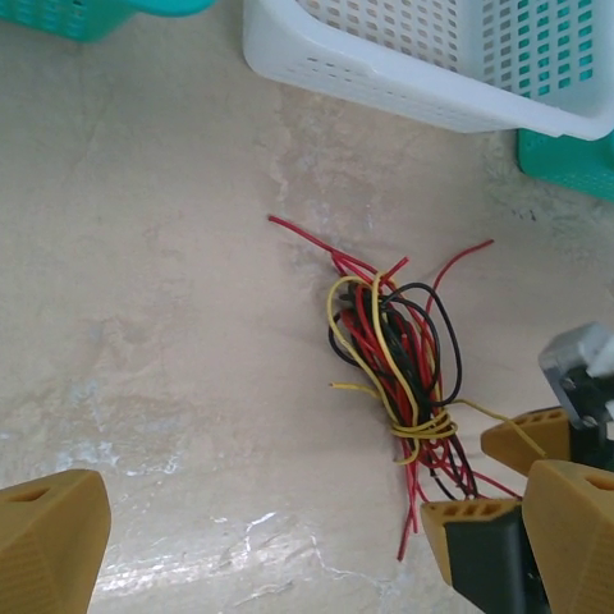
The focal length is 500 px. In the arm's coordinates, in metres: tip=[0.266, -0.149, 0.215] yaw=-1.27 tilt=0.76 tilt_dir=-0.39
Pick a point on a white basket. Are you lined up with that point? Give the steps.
White basket: at (415, 64)
Going straight down, the gripper lands at: (116, 401)
Offset right in the image ~ 0.110 m
Offset up in the image ~ 0.165 m
Image right, in the arm's axes = (cos(yaw), sin(yaw)) = (cos(-1.27), sin(-1.27)) = (0.296, -0.955)
Image up, in the arm's axes = (-sin(yaw), cos(yaw)) = (0.955, 0.296)
Move = offset right * image right + offset up * image up = 0.110 * (0.296, -0.955) + 0.165 * (0.955, 0.296) = (0.190, -0.056) m
Goal = tip + move = (0.266, -0.149) + (0.190, -0.056) = (0.456, -0.205) m
Length of the move = sqrt(0.190**2 + (-0.056)**2) = 0.198 m
Lined up (within 0.02 m)? 0.198 >= 0.02, so no
